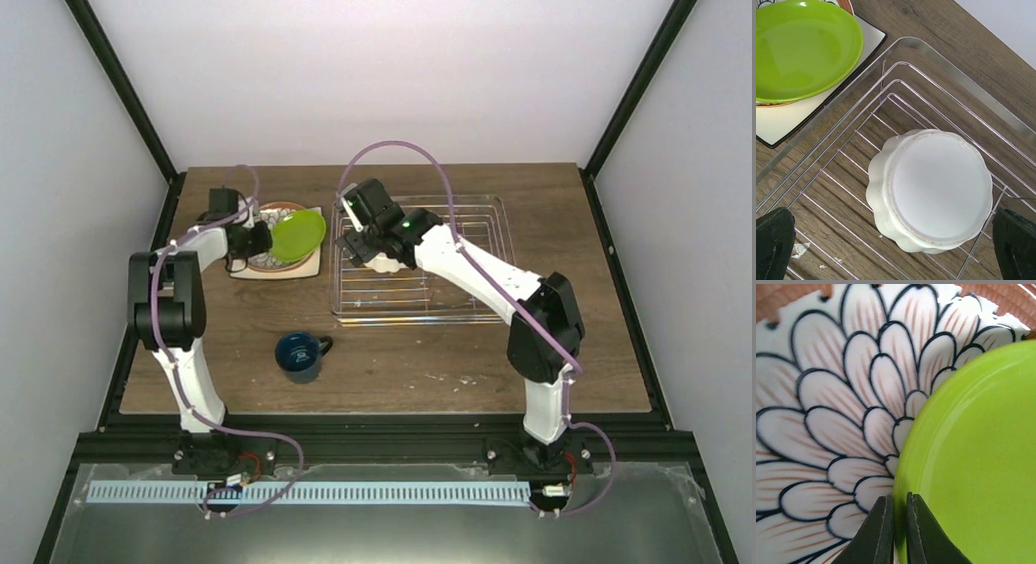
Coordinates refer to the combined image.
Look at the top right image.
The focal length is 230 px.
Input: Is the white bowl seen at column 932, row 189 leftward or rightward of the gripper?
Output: right
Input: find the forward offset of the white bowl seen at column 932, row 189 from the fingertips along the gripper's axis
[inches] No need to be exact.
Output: 4
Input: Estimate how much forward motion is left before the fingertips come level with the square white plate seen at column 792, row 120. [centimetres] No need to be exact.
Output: 17
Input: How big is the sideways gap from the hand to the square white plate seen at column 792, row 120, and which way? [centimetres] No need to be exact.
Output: left 12
